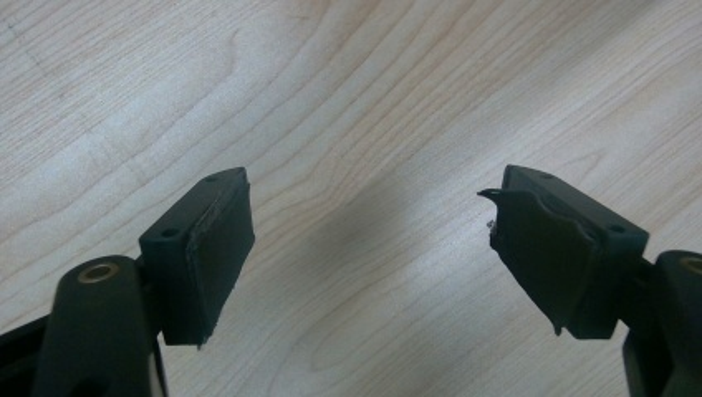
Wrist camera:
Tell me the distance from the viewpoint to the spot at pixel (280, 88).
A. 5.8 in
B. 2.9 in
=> A
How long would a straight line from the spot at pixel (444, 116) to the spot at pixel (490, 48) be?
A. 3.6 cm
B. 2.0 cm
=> A
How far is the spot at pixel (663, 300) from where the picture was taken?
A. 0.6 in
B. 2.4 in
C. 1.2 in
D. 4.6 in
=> B
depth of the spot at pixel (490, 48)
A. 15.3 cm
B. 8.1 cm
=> A
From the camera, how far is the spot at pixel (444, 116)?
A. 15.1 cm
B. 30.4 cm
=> A
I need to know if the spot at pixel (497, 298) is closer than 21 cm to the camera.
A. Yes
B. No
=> A
